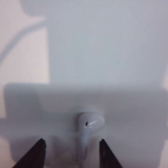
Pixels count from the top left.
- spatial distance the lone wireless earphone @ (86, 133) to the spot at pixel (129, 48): 62 mm.
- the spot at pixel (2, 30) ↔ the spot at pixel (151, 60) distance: 94 mm.
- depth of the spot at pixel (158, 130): 111 mm.
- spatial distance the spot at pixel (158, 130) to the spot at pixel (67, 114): 65 mm.
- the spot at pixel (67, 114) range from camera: 113 mm.
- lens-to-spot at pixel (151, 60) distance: 99 mm.
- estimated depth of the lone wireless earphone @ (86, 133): 107 mm.
